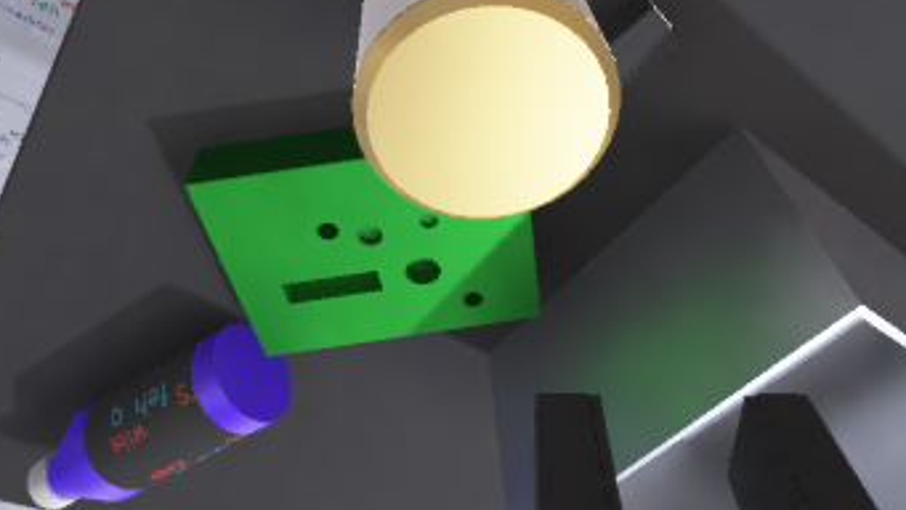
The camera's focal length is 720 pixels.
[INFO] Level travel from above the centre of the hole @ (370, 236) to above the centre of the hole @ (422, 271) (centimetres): 3
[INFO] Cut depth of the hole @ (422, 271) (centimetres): 1
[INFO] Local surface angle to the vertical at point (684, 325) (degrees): 0
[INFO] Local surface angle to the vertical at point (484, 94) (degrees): 90
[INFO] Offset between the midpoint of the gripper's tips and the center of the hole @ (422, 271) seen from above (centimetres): 14
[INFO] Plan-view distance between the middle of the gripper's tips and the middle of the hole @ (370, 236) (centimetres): 12
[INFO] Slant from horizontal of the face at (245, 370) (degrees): 90
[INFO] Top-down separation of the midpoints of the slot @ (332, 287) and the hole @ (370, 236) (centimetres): 4
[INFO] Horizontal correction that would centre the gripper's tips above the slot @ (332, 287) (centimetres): 16
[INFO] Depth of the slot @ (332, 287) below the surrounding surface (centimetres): 1
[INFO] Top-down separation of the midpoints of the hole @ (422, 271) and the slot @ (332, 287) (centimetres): 4
